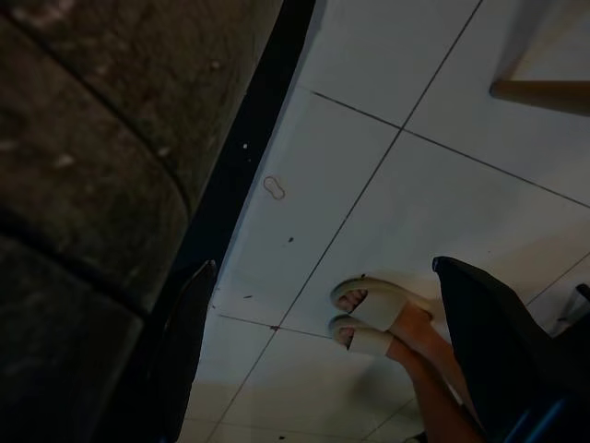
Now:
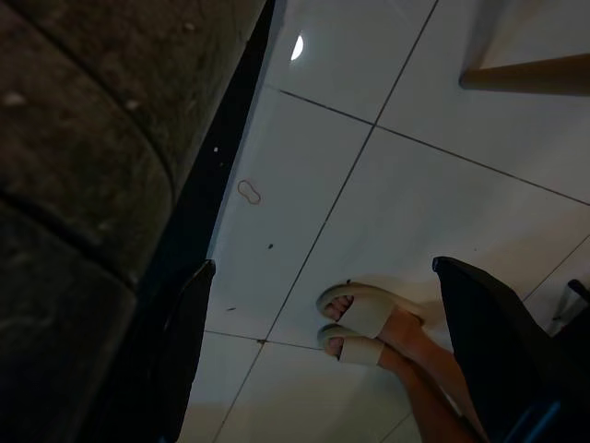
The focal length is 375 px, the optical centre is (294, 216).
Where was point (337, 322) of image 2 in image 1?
[350, 314]
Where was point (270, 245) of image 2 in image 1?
[290, 239]
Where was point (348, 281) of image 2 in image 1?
[363, 275]
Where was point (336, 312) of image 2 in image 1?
[349, 304]
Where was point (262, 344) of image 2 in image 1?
[275, 331]
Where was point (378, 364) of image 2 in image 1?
[386, 355]
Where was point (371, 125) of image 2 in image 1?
[398, 129]
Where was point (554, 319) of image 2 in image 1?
[559, 320]
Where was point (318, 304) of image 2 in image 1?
[332, 296]
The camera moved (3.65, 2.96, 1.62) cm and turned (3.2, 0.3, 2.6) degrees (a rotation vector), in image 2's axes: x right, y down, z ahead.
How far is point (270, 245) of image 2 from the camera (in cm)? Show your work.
Match in image 1: (290, 239)
Lens distortion: small
Corrected for the turn = (290, 239) rotated by (-3.2, -0.3, -2.6) degrees = (290, 260)
Disparity in x = 290 − 270 = 20 px
Pixels from centre = 290 − 294 = -4 px
Depth = (focal length × move right − pixels from centre × move ahead) ÷ disparity = (375 × 3.65 − (-4) × 1.62) ÷ 20 = (1368.75 − (-6.48)) ÷ 20 = 1375.23 ÷ 20 = 68.8 cm
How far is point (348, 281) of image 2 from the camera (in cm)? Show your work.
Match in image 1: (363, 275)
Lens distortion: small
Corrected for the turn = (363, 275) rotated by (-3.2, -0.3, -2.6) degrees = (365, 293)
Disparity in x = 365 − 348 = 17 px
Pixels from centre = 365 − 294 = 71 px
Depth = (focal length × move right − pixels from centre × move ahead) ÷ disparity = (375 × 3.65 − 71 × 1.62) ÷ 17 = (1368.75 − 115.02) ÷ 17 = 1253.73 ÷ 17 = 73.7 cm
